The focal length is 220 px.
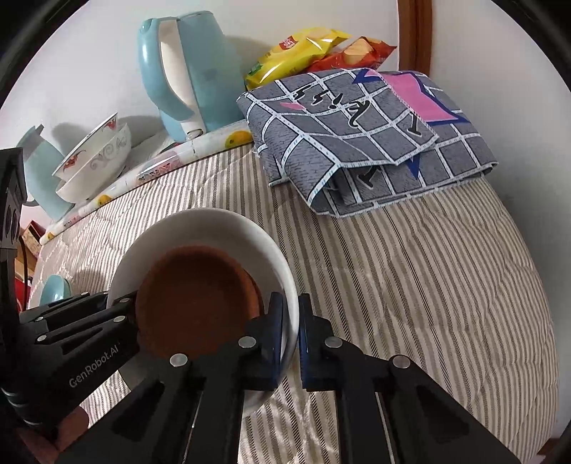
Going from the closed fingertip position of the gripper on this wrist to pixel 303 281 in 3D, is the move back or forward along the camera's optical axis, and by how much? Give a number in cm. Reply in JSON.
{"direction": "forward", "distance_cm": 3.3}

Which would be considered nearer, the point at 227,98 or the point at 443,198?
the point at 443,198

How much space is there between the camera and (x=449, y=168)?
0.18m

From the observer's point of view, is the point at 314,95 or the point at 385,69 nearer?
the point at 314,95

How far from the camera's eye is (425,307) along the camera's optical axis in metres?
0.14

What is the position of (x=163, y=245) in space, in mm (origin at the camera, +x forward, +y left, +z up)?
(129, 84, -1)

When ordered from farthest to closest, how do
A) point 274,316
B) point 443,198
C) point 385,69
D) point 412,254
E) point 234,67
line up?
point 385,69
point 234,67
point 443,198
point 412,254
point 274,316

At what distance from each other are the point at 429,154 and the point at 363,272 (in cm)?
15.0

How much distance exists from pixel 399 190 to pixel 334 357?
0.567 feet

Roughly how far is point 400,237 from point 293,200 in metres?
0.10

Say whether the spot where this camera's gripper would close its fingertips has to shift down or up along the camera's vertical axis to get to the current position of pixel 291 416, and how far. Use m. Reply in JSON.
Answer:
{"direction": "down", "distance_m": 0.079}

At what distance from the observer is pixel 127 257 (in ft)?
0.38

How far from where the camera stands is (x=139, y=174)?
0.25m

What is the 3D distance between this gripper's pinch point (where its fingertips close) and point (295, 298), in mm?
35

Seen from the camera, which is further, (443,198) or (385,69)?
(385,69)

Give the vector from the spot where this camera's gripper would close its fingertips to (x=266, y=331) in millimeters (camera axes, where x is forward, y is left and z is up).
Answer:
(-43, 11, 0)

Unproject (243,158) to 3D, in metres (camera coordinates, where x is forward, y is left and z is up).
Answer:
(0.248, 0.056, 0.102)

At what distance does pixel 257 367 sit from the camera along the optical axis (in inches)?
2.72

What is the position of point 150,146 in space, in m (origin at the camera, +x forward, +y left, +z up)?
(0.334, 0.271, 0.187)

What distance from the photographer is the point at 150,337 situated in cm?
9.8

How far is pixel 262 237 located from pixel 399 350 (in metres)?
0.12

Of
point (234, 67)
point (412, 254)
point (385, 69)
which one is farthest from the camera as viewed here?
point (385, 69)

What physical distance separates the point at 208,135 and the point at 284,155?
0.475 ft

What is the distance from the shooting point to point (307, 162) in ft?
0.48

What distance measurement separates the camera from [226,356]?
0.227ft

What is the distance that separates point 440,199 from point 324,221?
0.408 feet

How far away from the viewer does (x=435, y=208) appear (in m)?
0.18
